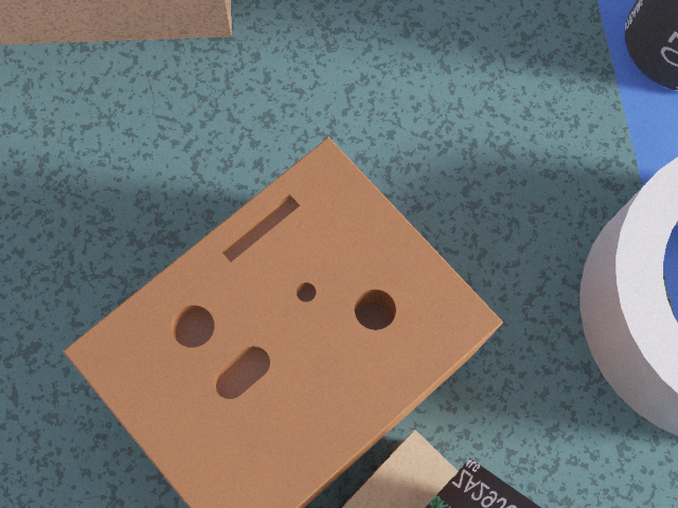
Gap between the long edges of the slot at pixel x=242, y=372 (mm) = 11
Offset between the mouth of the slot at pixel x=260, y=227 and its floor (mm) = 4
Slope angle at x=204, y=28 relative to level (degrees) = 90
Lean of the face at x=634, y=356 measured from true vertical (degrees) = 0
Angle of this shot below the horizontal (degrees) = 74
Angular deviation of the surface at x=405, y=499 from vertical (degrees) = 90
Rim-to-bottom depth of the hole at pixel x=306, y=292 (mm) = 7
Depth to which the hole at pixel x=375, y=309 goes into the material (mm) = 21
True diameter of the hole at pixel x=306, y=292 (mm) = 7
